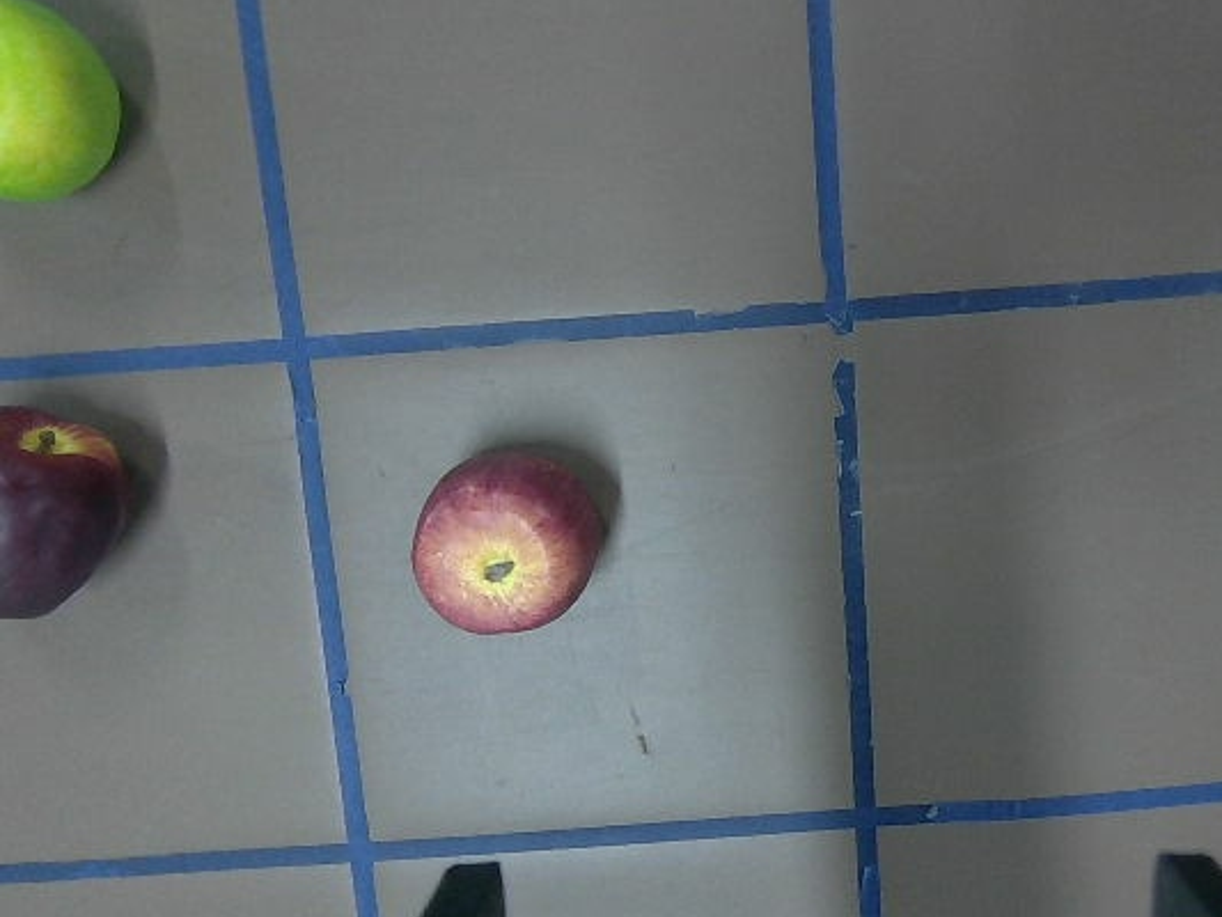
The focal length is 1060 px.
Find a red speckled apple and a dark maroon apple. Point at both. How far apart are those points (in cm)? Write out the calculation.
Red speckled apple: at (510, 542), depth: about 41.6 cm
Dark maroon apple: at (51, 512), depth: about 42.2 cm
Offset in the image plane: about 18.4 cm
Depth offset = 42.2 - 41.6 = 0.6 cm
Distance = sqrt(offset in the image plane^2 + depth offset^2) = sqrt(18.4^2 + 0.6^2) = 18.4 cm
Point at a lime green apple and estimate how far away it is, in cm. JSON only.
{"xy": [47, 97], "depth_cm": 40.2}
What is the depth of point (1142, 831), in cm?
50.6
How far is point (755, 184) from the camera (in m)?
0.457
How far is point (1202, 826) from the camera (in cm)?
50.5
